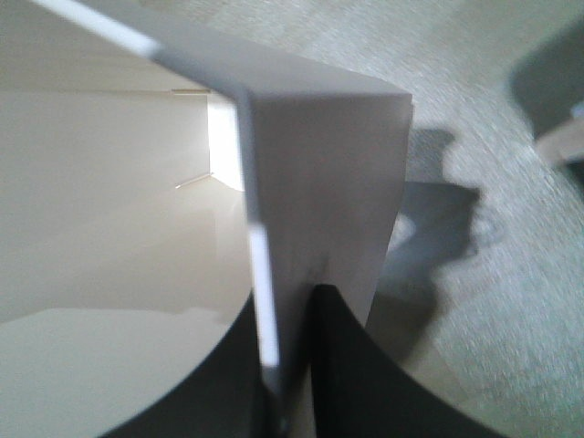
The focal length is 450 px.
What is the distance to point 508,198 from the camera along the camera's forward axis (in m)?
0.665

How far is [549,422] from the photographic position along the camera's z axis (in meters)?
0.654

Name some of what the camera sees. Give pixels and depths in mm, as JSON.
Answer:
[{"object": "rim wall", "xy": [319, 155], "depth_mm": 124}]

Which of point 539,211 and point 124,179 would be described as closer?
point 124,179

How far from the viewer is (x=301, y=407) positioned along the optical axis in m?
0.112

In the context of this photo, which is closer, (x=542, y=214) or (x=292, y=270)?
(x=292, y=270)

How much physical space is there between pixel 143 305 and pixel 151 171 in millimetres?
192

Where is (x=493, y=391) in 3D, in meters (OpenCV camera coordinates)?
(0.297, 0.280, 0.682)

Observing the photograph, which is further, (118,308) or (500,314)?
(500,314)

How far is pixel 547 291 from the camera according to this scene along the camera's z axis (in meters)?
0.654

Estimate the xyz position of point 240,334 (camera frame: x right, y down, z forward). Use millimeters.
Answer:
(-11, 26, 89)

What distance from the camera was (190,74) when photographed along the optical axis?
8.7cm

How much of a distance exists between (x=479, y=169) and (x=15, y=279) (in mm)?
598

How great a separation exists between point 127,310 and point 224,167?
344 mm

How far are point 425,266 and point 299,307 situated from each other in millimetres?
629

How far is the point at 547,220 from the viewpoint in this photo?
2.131 feet

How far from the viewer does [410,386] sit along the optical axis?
7.2 centimetres

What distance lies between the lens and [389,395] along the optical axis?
0.226 feet
